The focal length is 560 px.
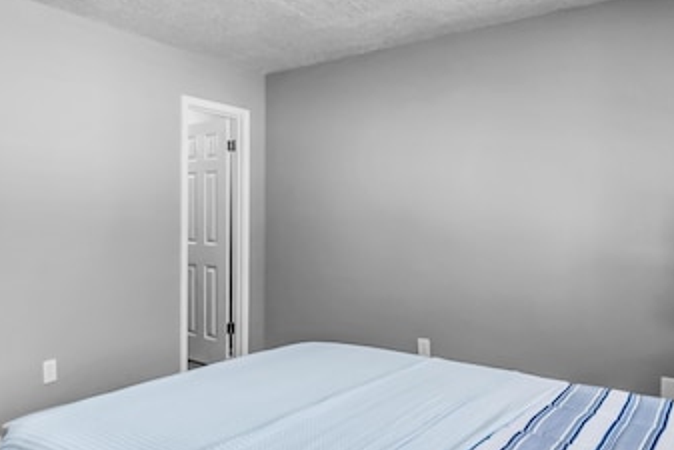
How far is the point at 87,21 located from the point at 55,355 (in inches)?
76.1

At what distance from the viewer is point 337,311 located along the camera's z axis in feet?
13.5

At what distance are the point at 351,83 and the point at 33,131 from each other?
2.18 metres

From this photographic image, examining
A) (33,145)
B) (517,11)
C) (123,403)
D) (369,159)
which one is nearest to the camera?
(123,403)

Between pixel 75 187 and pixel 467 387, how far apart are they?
236 centimetres

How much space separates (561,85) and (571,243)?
88 cm

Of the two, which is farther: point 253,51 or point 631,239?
point 253,51

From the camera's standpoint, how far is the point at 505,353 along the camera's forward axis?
3.56 metres

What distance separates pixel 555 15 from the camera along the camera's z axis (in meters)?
3.44

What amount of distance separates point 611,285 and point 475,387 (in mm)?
1755

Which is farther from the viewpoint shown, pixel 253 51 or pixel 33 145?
pixel 253 51

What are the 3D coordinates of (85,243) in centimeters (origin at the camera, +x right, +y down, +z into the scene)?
(-149, 11, 310)

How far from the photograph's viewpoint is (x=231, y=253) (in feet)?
14.1

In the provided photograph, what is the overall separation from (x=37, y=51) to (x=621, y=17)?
310 cm

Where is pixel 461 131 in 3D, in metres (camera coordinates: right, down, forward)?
(0.73, -0.58, 3.70)

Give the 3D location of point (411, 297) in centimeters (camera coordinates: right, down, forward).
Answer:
(45, 48, 385)

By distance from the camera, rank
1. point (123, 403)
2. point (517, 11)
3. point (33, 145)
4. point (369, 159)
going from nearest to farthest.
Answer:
point (123, 403)
point (33, 145)
point (517, 11)
point (369, 159)

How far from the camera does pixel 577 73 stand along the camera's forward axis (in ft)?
11.1

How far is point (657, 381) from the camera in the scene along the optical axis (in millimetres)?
3217

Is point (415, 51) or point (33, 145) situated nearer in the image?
point (33, 145)

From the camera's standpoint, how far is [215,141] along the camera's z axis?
172 inches

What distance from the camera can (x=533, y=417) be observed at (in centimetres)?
167

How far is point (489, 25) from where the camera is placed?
3582 millimetres
